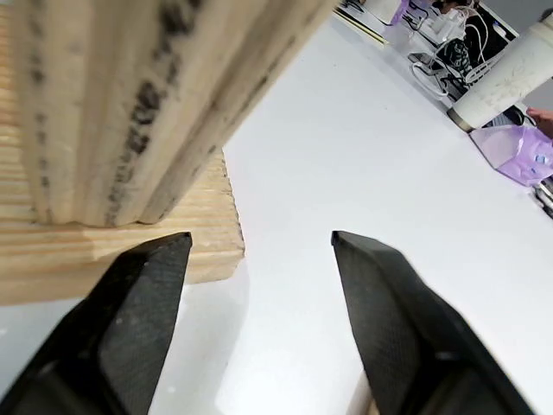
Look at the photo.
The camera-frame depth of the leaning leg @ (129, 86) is 0.06 meters.
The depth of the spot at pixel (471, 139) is 0.47 meters.
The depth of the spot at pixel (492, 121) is 0.45 meters.
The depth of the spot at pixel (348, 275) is 0.09 meters.
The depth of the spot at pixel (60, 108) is 0.06 meters.
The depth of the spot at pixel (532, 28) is 0.37 meters.
